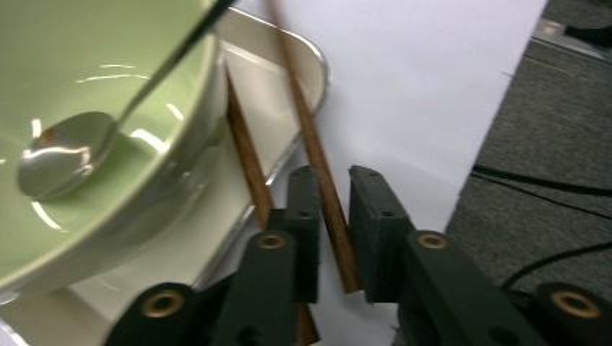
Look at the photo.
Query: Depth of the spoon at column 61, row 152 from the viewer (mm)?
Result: 123 mm
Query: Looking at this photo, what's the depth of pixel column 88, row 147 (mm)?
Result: 120 mm
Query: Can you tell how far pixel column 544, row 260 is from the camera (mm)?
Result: 685 mm
